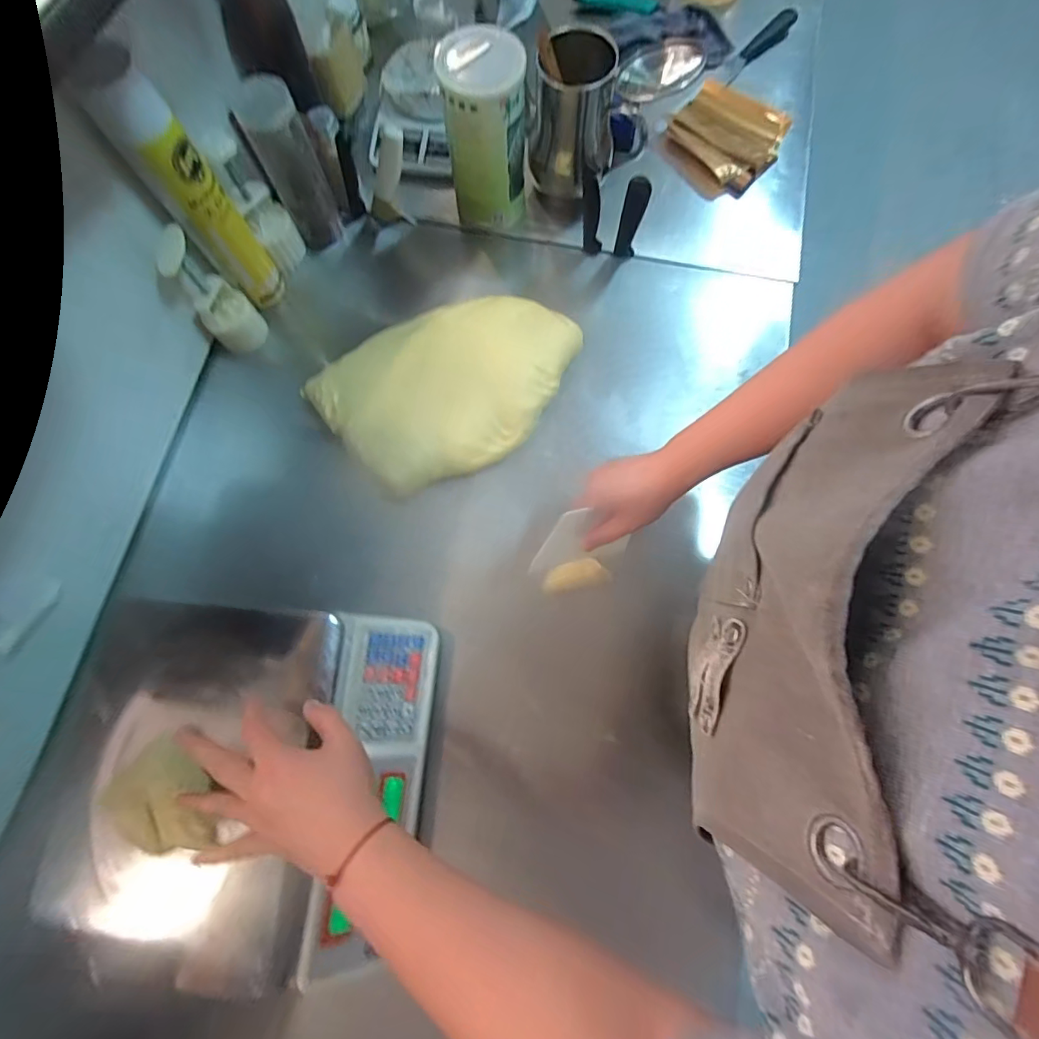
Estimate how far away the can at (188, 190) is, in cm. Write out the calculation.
Endpoints: (88, 53), (276, 299)
True span ≈ 35.8 cm
Span in pixels = √((276 − 88)² + (299 − 53)²) = 310 px
Focal length ≈ 490 px
Distance = focal length × true span / span in pixels = 490 × 35.8 / 310 = 56.6 cm
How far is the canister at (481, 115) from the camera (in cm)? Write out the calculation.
Endpoints: (480, 23), (480, 228)
True span ≈ 27.2 cm
Span in pixels = 228 − 23 = 205 px
Distance = focal length × true span / span in pixels = 490 × 27.2 / 205 = 65.0 cm
